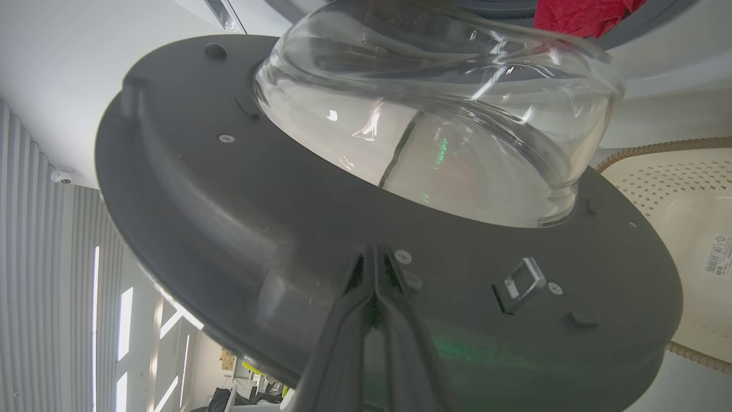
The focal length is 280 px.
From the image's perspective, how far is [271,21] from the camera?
37.7cm

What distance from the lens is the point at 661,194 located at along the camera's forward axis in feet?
1.351
